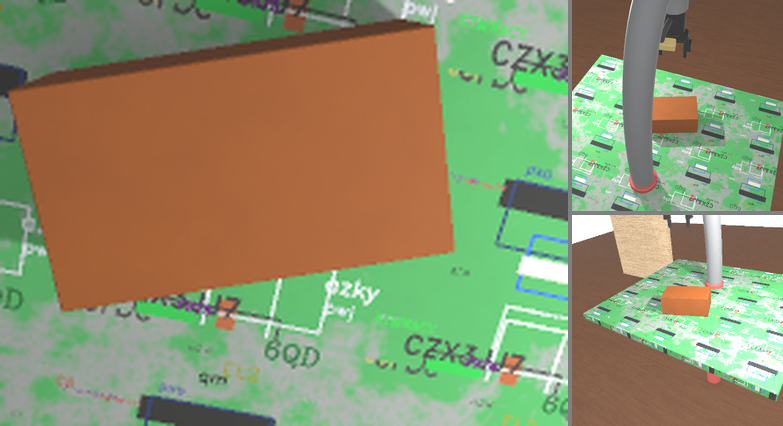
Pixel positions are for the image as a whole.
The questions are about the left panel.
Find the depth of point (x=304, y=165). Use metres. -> Measured from the camera, point (x=304, y=165) is 0.347 m away.
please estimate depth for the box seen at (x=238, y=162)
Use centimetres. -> The box seen at (x=238, y=162) appears at a camera distance of 34.6 cm.
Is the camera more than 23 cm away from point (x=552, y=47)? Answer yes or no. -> Yes.
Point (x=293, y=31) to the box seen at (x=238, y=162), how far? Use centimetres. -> The 3D distance between point (x=293, y=31) and the box seen at (x=238, y=162) comes to 10.2 cm.
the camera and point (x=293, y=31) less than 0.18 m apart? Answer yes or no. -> No.
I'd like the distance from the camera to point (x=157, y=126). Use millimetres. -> Seen from the camera, point (x=157, y=126) lies at a depth of 340 mm.
